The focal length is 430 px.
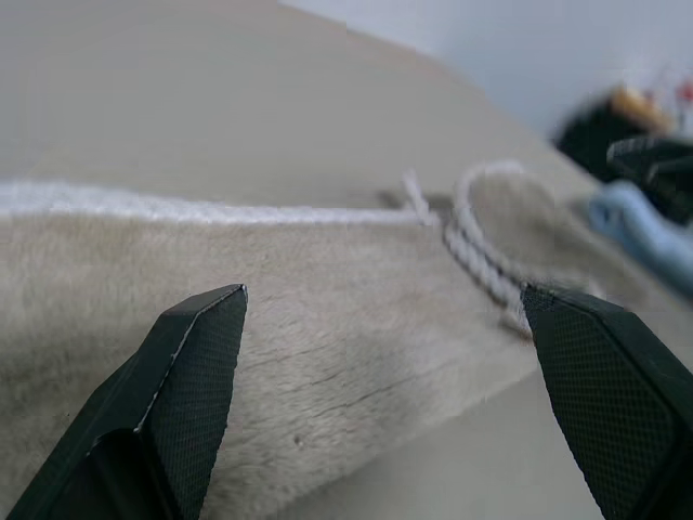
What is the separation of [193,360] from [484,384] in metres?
0.14

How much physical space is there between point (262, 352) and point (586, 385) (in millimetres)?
93

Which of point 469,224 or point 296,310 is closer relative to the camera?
point 296,310

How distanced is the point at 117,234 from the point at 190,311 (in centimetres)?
9.9

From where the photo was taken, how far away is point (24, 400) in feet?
0.33

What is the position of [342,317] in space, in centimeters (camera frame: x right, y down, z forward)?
(-0.2, 2.2, 16.7)

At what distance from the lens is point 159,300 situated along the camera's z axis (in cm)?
13.9

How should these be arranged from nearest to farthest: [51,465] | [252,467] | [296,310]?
[51,465]
[252,467]
[296,310]

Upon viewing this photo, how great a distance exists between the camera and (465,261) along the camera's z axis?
0.24 meters

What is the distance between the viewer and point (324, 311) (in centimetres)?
16.5

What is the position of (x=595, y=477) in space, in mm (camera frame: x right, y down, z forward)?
(43, 38, 74)

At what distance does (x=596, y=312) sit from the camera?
0.250 feet

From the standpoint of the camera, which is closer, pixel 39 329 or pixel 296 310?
pixel 39 329

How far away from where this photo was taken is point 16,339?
11.1 centimetres

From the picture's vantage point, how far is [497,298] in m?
0.23

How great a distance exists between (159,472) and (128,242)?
0.382 feet

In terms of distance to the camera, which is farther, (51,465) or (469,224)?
(469,224)

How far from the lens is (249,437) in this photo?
0.11m

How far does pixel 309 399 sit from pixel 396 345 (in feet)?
0.16

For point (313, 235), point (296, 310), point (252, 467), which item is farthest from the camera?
point (313, 235)

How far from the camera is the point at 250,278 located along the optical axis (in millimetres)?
165

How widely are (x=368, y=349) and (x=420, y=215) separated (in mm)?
129

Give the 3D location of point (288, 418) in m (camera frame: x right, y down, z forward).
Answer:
(-0.017, 0.046, 0.124)
